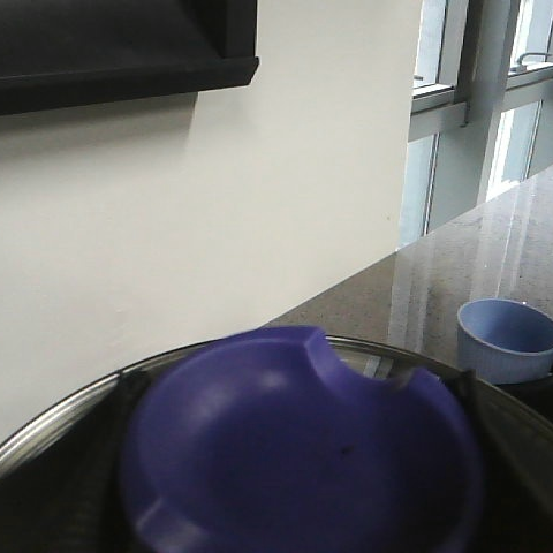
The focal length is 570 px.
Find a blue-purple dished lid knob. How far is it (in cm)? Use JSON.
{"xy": [264, 448], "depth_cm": 8.8}
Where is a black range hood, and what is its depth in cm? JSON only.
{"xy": [7, 57], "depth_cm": 34.3}
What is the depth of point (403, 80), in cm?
77.2
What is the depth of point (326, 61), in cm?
64.1
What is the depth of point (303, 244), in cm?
71.7
